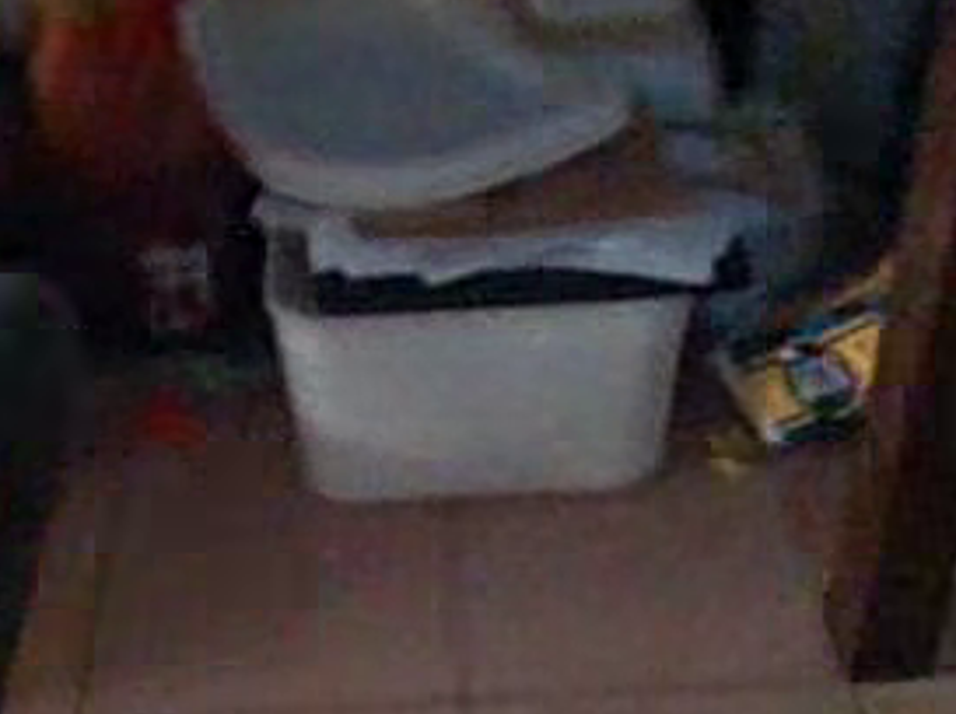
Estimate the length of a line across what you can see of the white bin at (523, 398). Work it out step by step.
True span ≈ 29.1 cm
Edge pixels: (283, 370), (666, 415)
Apparent span = √((666 - 283)² + (415 - 370)²) = 386 px
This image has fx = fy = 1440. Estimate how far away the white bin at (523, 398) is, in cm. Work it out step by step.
Depth = focal length × true span / apparent span = 1440 × 29.1 / 386 = 108.6 cm
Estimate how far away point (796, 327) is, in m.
1.102
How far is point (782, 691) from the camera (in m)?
0.991
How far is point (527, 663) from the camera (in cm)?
101.3
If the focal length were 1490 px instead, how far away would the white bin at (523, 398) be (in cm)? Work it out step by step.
Depth = focal length × true span / apparent span = 1490 × 29.1 / 386 = 112.3 cm
